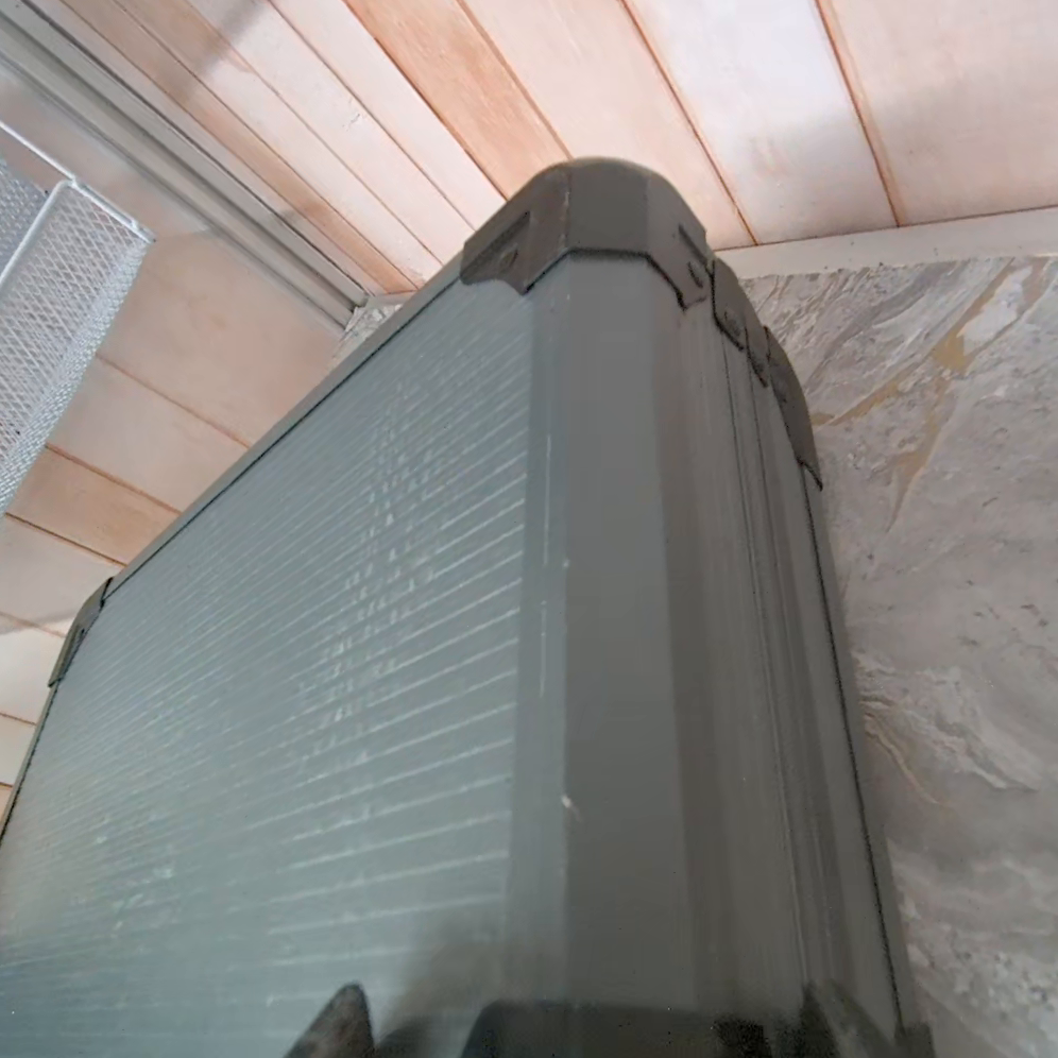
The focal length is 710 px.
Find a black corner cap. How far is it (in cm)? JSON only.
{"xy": [589, 207], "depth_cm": 13.3}
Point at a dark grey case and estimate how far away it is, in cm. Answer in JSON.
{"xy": [447, 733], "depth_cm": 10.0}
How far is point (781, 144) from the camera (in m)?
0.249
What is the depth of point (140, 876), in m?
0.165
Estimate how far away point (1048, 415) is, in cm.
16.9
